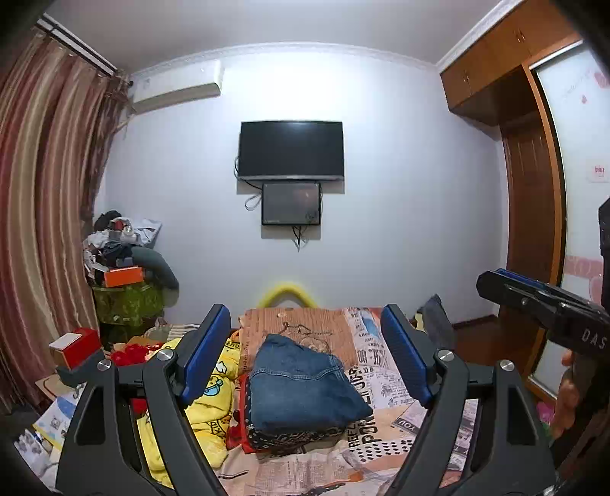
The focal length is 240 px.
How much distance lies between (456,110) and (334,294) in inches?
78.33

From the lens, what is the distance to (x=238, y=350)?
2.272 feet

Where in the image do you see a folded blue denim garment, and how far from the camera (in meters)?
(305, 385), 0.447 meters

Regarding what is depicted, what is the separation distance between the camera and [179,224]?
1.571m

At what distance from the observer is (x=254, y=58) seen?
146.9 centimetres

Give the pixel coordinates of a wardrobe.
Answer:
(534, 190)

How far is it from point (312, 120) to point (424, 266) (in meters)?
1.413

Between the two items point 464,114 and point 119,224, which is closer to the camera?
point 119,224

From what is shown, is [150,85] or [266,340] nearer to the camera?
[266,340]

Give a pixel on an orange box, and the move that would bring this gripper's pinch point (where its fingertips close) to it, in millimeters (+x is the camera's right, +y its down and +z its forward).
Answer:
(124,276), offset (-1108, 147, 982)

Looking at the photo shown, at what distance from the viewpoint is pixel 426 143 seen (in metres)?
1.626

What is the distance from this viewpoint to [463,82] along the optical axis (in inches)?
49.16

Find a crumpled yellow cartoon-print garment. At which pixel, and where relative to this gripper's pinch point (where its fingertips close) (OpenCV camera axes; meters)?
(206,404), offset (-0.241, 0.347, 0.304)

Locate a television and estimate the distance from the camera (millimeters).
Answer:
[291,151], 1507 millimeters

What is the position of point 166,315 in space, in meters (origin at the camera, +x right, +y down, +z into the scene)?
(-1.139, 0.562, 1.623)

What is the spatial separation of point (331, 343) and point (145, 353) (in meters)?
0.650

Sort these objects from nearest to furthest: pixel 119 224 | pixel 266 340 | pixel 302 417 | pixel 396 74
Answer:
pixel 302 417 < pixel 266 340 < pixel 119 224 < pixel 396 74

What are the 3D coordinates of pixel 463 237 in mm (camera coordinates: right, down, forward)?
(1388, -81, 1722)

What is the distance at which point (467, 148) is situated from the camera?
65.16 inches

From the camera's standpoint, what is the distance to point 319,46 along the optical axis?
1479 mm

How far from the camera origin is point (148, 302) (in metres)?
1.338

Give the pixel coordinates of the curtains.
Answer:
[45, 190]

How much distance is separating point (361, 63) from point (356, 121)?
2.105ft
